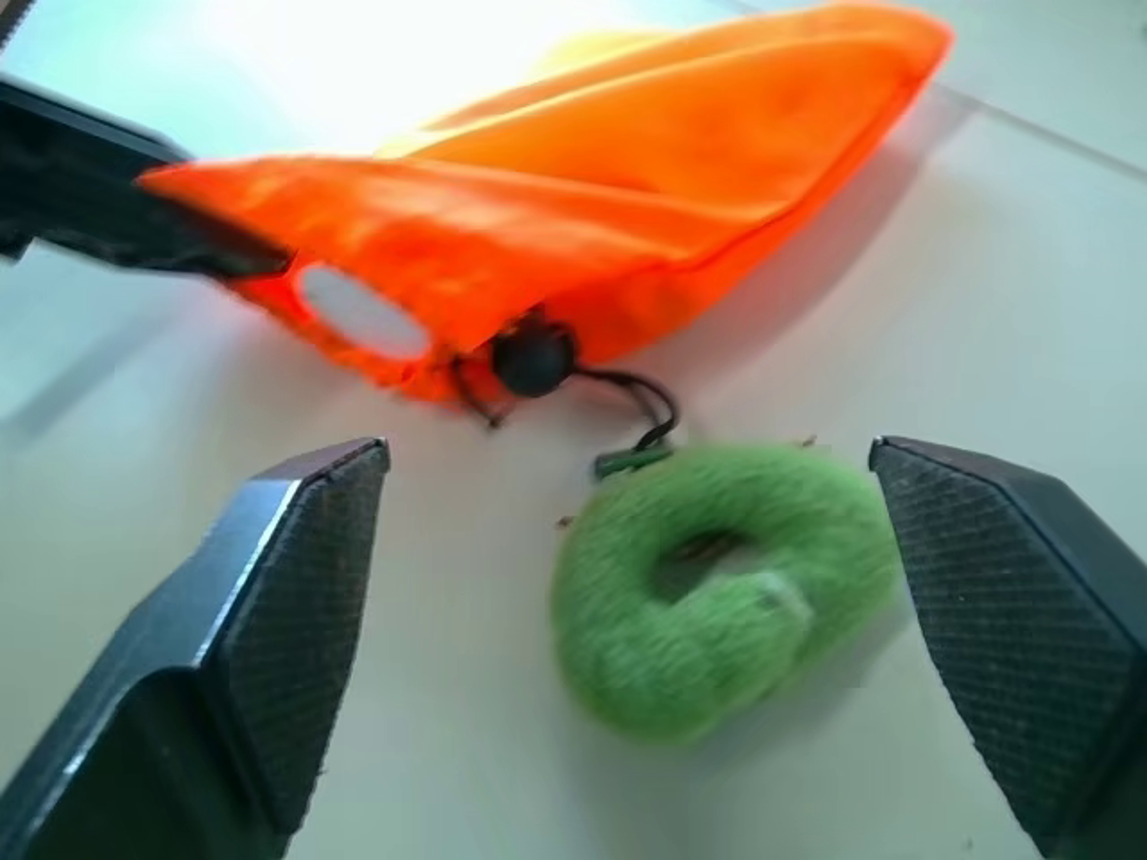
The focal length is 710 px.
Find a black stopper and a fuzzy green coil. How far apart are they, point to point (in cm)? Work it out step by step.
Black stopper: at (533, 357), depth ≈ 16.6 cm
Fuzzy green coil: at (717, 576), depth ≈ 14.1 cm
Gap across the image ≈ 6.0 cm
Depth gap = 16.6 - 14.1 = 2.5 cm
Straight-line distance = √(gap across the image² + depth gap²) = √(6.0² + 2.5²) = 6.5 cm
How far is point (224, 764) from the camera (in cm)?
6.2
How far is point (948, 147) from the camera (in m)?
0.227
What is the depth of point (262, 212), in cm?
16.7
